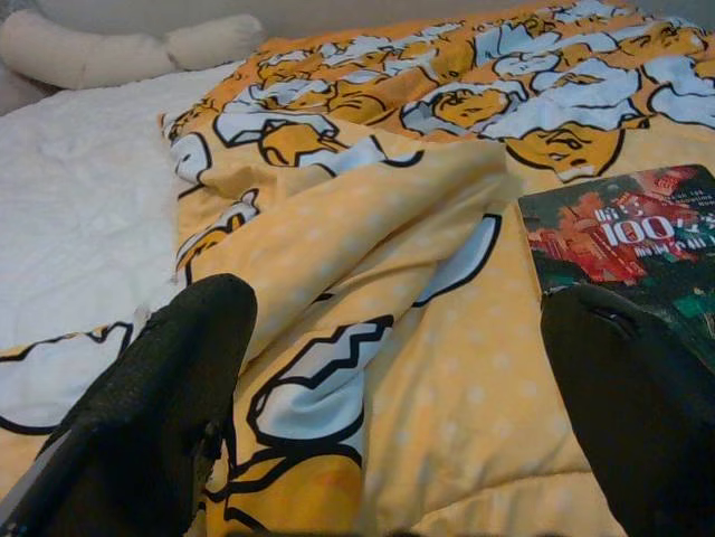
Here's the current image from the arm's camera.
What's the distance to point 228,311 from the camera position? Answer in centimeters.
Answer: 9
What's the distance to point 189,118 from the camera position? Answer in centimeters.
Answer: 71
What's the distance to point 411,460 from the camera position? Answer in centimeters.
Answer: 26
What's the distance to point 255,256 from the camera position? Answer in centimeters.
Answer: 32
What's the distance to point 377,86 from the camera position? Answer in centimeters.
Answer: 70
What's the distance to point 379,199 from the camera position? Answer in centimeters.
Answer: 33
